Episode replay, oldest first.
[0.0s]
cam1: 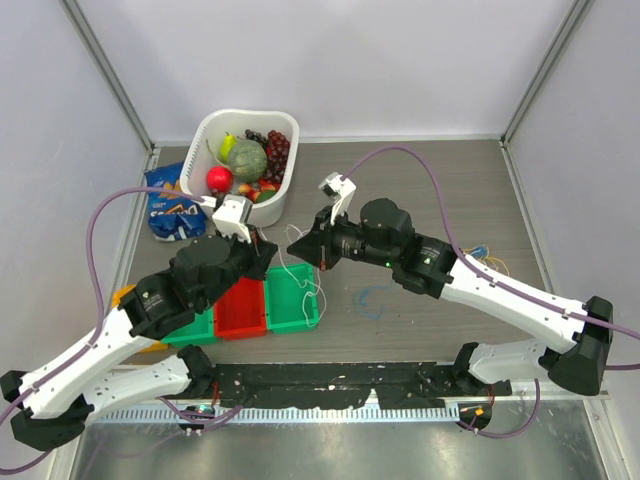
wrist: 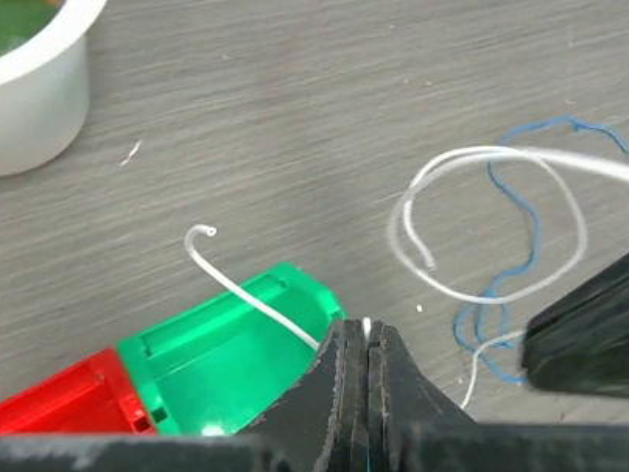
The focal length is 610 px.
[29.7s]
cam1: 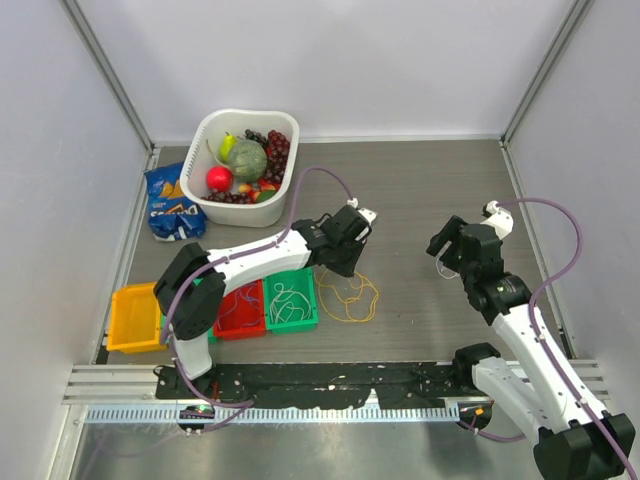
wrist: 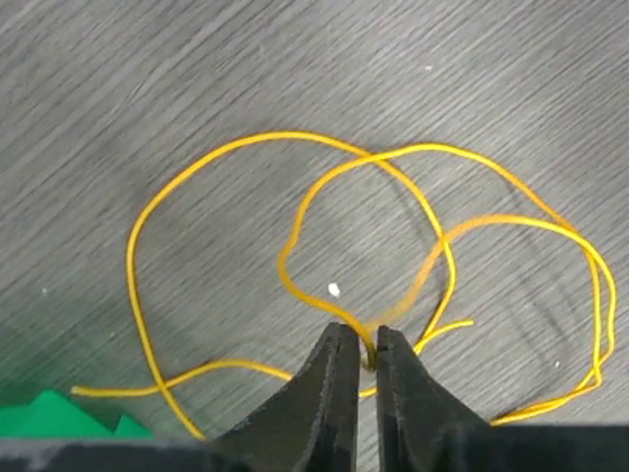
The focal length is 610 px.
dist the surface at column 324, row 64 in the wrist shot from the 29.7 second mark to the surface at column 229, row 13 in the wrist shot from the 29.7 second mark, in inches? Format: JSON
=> {"estimate_in": 1.2}
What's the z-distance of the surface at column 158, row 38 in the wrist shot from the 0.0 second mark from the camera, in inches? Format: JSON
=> {"estimate_in": 19.6}
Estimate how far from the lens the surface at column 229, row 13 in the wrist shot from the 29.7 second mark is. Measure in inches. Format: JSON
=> {"estimate_in": 7.4}
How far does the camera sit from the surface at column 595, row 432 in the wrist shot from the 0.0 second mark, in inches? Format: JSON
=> {"estimate_in": 1.3}
